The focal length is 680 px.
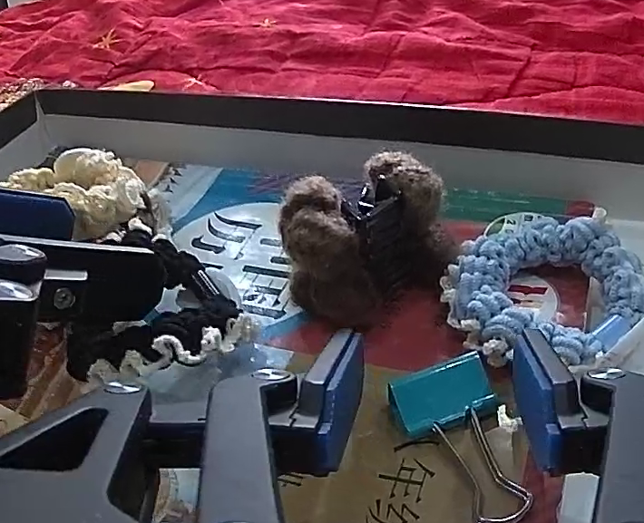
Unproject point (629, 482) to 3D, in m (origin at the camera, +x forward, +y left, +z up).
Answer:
(0.066, -0.032, -0.025)

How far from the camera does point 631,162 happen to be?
22.7 cm

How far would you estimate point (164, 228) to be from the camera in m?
0.253

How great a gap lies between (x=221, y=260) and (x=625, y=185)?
0.497 feet

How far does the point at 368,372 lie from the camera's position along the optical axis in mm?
193

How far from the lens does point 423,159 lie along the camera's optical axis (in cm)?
25.9

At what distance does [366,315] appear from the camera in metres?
0.204

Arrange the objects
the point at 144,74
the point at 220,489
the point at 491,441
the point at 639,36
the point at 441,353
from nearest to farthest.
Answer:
the point at 220,489 < the point at 491,441 < the point at 441,353 < the point at 639,36 < the point at 144,74

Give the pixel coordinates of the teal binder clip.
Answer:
(445, 396)

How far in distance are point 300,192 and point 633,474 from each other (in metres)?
0.139

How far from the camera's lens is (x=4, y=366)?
0.353 feet

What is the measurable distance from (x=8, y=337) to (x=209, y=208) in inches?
6.64

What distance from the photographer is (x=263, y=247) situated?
24.9 cm

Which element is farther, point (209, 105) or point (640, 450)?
point (209, 105)

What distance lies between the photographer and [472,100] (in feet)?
1.111

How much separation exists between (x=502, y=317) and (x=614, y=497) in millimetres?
118

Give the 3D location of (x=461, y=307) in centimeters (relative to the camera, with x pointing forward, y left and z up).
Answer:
(19.3, -4.0, -1.4)

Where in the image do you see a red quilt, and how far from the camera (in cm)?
[445, 45], 38.6 cm

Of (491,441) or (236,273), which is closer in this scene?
(491,441)
